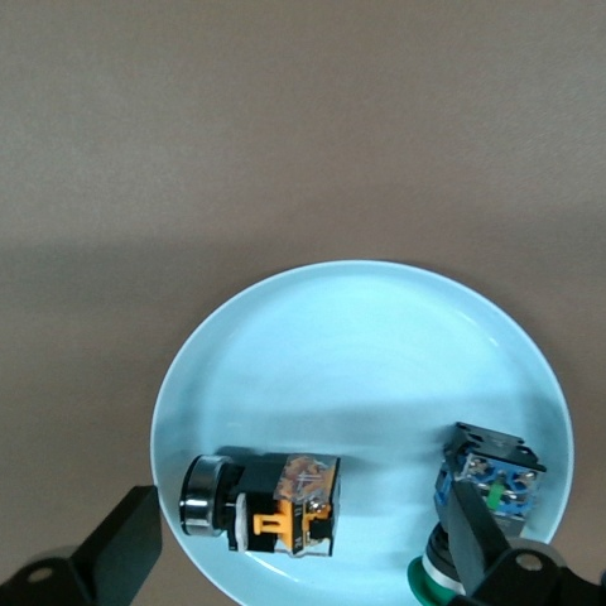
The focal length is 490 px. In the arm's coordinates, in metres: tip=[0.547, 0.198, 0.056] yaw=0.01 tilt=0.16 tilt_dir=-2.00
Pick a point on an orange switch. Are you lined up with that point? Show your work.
Orange switch: pixel (263, 504)
Where the gripper would land: (326, 407)
Error right in the image ≈ -0.024 m
Error up in the image ≈ -0.029 m
Image right, in the arm's axes = (cos(yaw), sin(yaw)) = (cos(0.01), sin(0.01)) = (1.000, 0.010)
Image up, in the arm's axes = (-sin(yaw), cos(yaw)) = (-0.010, 1.000)
Move = error right × image right + error up × image up = -0.024 × (1.000, 0.010) + (-0.029) × (-0.010, 1.000) = (-0.024, -0.029) m
Target = tip + move = (0.547, 0.198) + (-0.024, -0.029) = (0.523, 0.169) m
Length of the move = √((-0.024)² + (-0.029)²) = 0.038 m
Lined up (within 0.02 m)? 0.038 ≥ 0.02, so no
